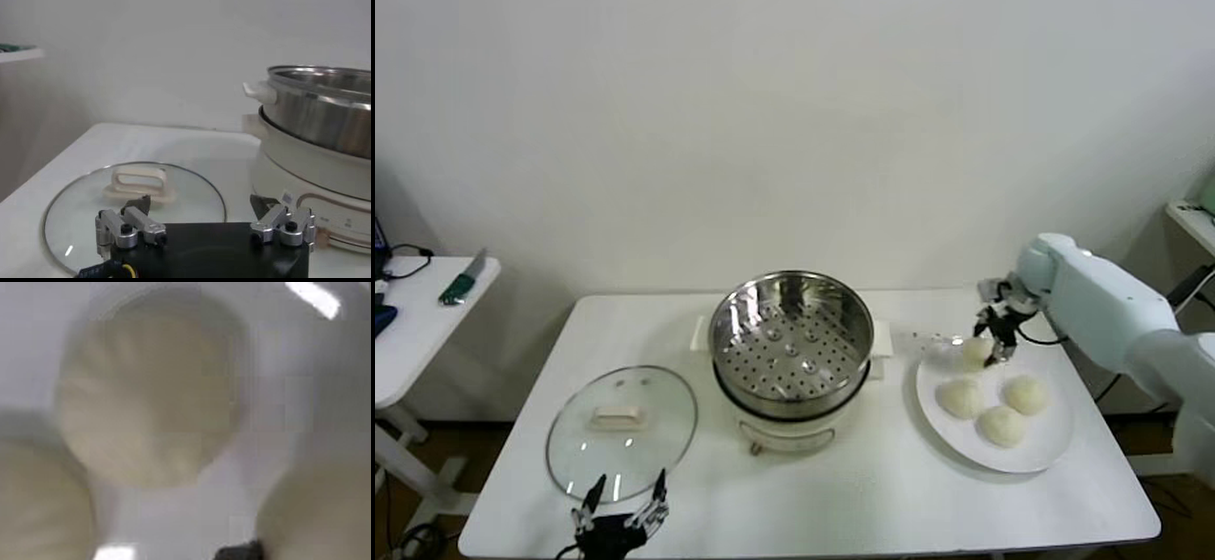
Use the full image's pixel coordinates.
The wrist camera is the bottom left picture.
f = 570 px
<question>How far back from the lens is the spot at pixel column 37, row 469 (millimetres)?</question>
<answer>270 mm</answer>
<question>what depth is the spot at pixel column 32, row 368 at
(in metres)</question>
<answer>0.286 m</answer>
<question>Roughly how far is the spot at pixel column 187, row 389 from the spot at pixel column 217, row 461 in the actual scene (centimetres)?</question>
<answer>4.4 cm</answer>
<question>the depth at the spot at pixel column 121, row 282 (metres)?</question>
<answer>0.276 m</answer>
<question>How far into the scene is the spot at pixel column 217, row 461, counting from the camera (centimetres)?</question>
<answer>28.3 cm</answer>
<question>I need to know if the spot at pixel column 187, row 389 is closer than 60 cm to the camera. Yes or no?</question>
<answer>yes</answer>
